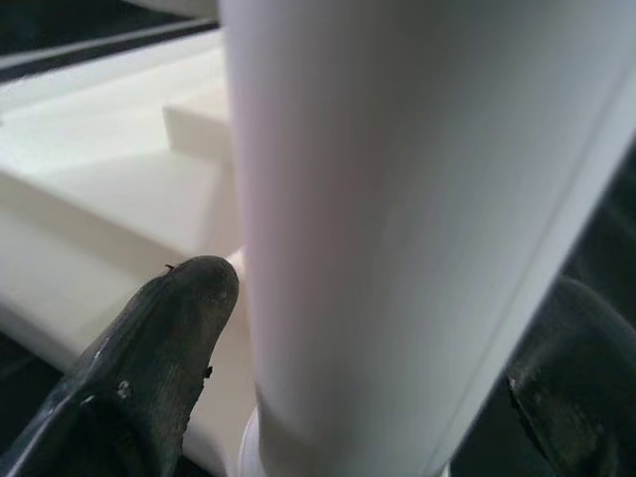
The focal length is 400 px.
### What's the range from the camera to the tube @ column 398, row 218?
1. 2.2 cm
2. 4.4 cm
2. 4.4 cm

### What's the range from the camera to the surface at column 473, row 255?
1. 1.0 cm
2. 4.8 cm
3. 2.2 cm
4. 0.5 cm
2. 4.8 cm

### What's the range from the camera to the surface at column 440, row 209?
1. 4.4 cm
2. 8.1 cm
1. 4.4 cm

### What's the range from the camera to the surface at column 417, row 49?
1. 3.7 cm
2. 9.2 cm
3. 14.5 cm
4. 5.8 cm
1. 3.7 cm

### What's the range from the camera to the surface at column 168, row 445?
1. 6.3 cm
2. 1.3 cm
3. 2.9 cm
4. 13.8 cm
1. 6.3 cm

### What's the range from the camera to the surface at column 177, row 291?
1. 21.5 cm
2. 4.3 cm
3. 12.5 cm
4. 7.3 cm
4. 7.3 cm

